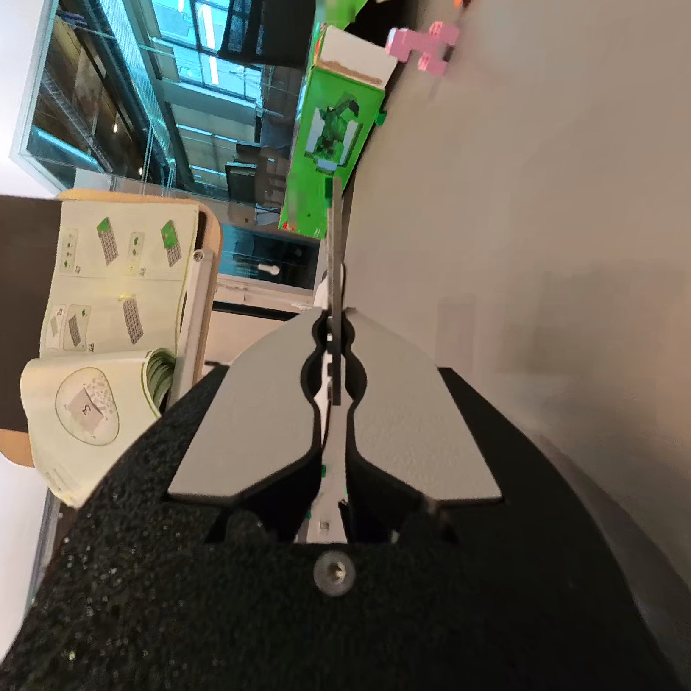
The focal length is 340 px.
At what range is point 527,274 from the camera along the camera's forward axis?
12.8 cm

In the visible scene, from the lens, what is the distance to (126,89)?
4.133 m

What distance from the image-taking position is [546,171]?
12.6cm

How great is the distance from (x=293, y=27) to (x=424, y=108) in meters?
1.185

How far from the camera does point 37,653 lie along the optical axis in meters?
0.044

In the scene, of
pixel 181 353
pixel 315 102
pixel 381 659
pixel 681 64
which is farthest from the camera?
pixel 181 353

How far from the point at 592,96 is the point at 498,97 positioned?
60mm

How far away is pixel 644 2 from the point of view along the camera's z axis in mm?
99

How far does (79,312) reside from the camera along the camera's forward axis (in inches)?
15.32

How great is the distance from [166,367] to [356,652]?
0.377 m

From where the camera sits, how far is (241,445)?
0.073 meters

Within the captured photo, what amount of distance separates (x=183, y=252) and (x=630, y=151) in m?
0.406

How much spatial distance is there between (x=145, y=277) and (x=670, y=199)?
0.443 meters

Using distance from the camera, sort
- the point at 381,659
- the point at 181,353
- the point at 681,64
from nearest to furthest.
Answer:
the point at 381,659, the point at 681,64, the point at 181,353

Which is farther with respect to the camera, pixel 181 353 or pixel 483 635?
pixel 181 353

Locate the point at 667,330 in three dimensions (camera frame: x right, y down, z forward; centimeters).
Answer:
(7.5, -0.4, 8.4)

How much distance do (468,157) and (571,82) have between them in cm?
5.9

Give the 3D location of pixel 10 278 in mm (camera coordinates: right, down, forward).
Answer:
(-415, -84, 397)

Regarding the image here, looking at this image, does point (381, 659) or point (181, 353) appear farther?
point (181, 353)

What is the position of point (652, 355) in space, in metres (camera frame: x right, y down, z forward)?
(0.074, 0.002, 0.087)

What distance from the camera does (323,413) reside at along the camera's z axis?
15.13 inches

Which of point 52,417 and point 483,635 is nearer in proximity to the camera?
point 483,635

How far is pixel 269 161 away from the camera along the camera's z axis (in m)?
3.554
